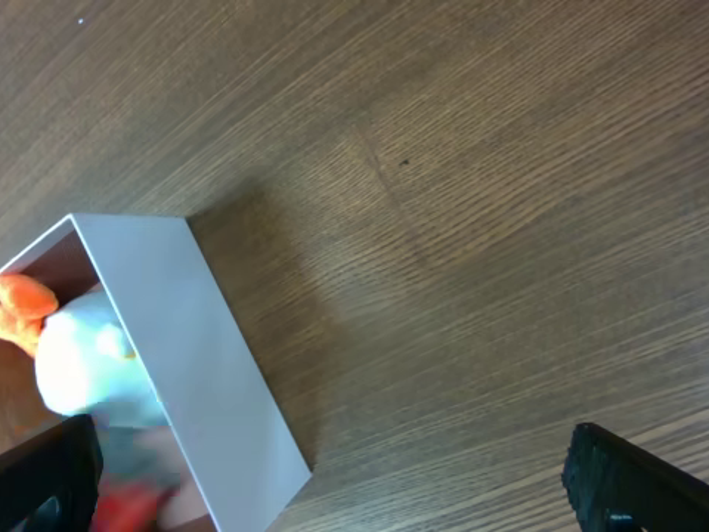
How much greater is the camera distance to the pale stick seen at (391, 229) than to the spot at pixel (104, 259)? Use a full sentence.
This image doesn't seem to have a pale stick in it.

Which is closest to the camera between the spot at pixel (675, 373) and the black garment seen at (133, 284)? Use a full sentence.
I'd need a view that shows the black garment, and this one doesn't.

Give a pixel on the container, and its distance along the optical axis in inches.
(220, 340), 11.6 inches

